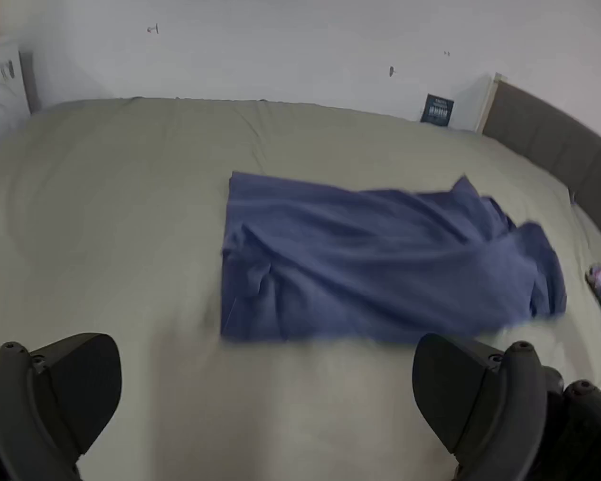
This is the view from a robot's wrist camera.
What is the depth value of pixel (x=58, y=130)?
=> The camera is 508mm from pixel (x=58, y=130).
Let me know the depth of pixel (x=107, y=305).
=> It's 249mm away.
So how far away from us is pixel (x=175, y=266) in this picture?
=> About 308mm.
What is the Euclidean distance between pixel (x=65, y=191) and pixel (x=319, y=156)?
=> roughly 531mm
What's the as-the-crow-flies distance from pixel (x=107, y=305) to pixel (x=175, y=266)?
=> Around 96mm.
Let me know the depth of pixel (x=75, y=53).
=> About 639mm from the camera.
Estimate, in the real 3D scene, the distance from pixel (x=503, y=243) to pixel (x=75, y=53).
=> Approximately 1498mm.
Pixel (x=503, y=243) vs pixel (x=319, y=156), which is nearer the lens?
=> Pixel (x=503, y=243).
